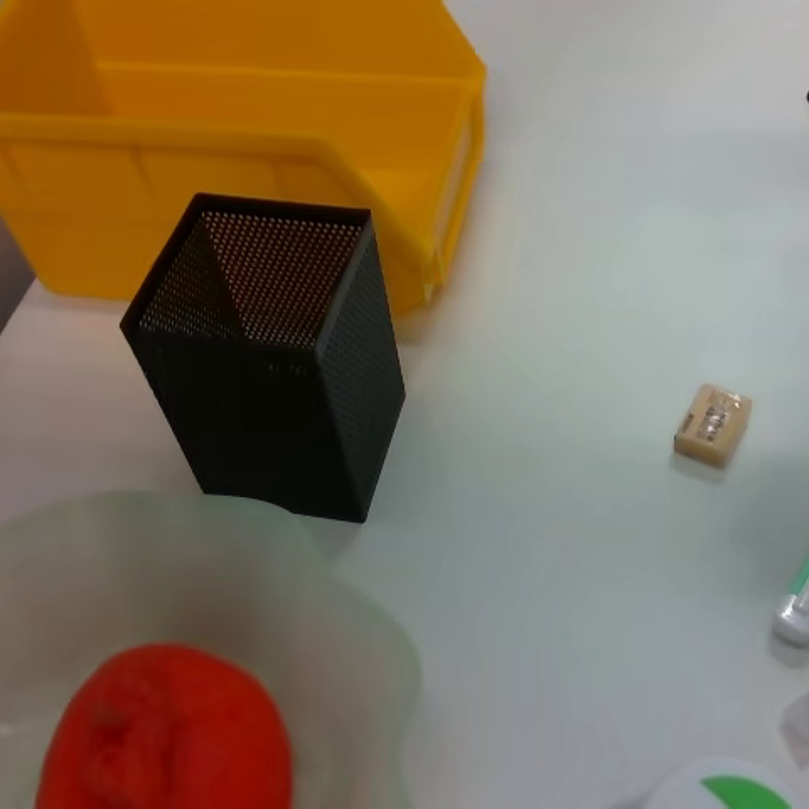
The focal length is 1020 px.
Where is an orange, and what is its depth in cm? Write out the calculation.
Position in the image: (164, 742)
Endpoints: (59, 726), (283, 726)
Span in pixels = 283 - 59 = 224 px
True span ≈ 7.0 cm
Distance from the camera = focal length * true span / span in pixels = 1020 * 7.0 / 224 = 31.9 cm
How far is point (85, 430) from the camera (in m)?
0.47
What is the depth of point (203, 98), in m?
0.54
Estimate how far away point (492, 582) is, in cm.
40.4
